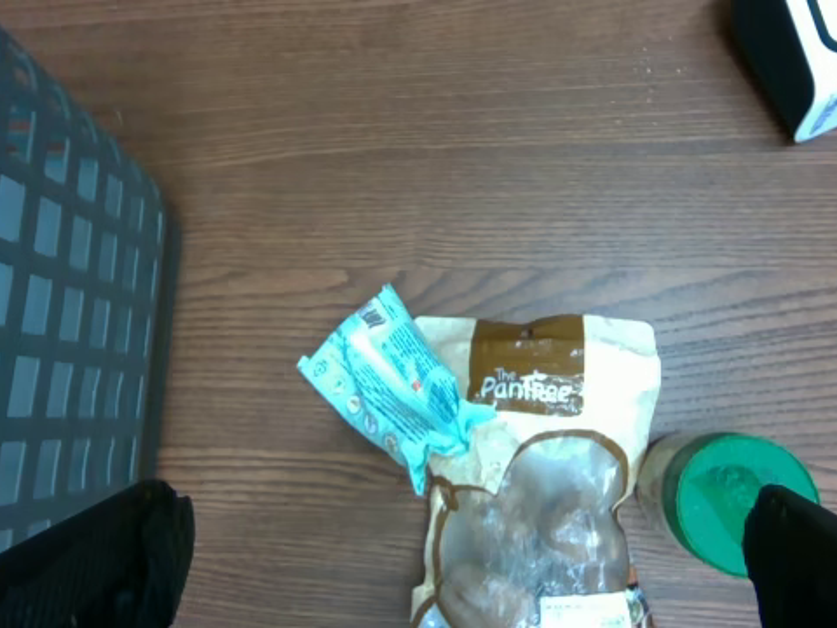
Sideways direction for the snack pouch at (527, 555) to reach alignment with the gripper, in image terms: left.
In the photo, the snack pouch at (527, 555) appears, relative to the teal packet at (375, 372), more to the right.
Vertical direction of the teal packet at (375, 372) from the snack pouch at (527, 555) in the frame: up
